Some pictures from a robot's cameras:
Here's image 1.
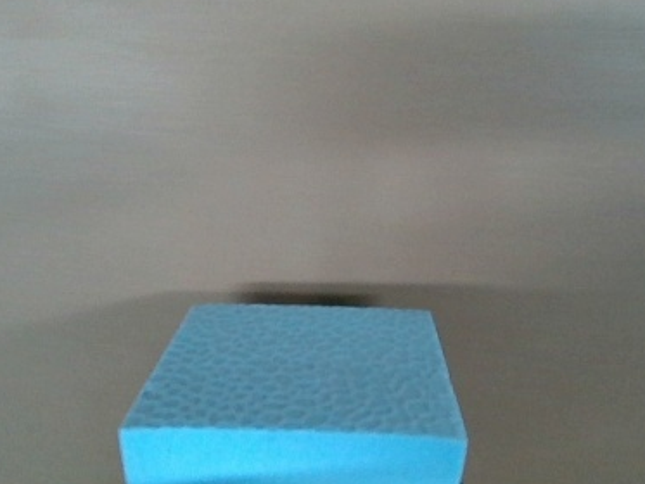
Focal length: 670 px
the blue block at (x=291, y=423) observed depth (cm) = 11.8
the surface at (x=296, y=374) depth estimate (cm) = 13.5
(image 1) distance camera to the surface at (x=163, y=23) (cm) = 16.2
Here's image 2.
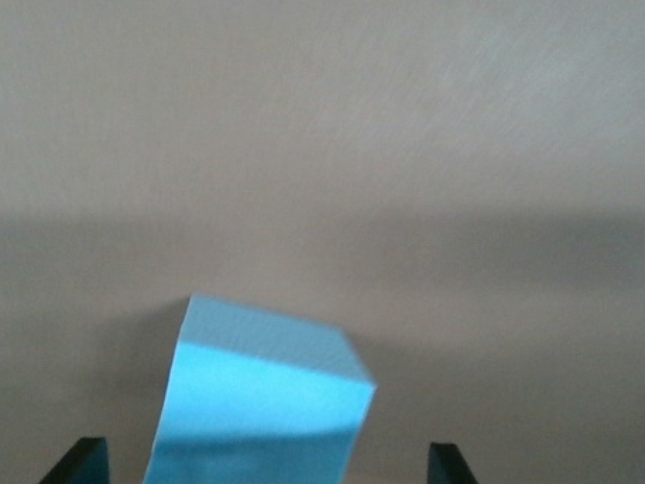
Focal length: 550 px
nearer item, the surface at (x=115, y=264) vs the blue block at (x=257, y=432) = blue block at (x=257, y=432)
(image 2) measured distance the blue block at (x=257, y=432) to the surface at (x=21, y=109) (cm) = 13.1
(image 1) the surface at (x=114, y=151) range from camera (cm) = 16.9
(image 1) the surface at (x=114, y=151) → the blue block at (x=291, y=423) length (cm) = 8.8
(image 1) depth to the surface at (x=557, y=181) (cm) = 17.0
